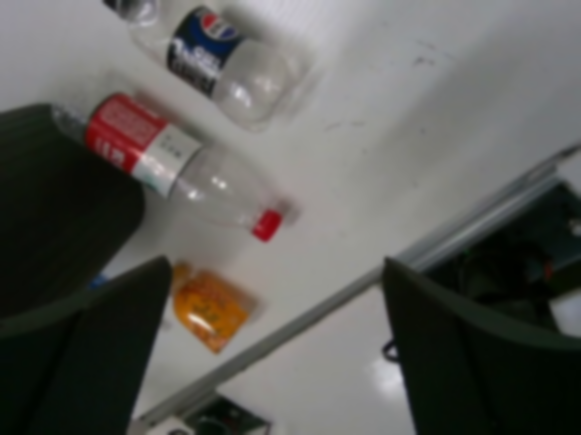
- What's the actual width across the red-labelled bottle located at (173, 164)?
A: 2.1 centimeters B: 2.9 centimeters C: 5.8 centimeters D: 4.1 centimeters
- C
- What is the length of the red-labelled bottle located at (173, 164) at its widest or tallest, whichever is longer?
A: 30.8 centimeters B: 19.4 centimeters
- B
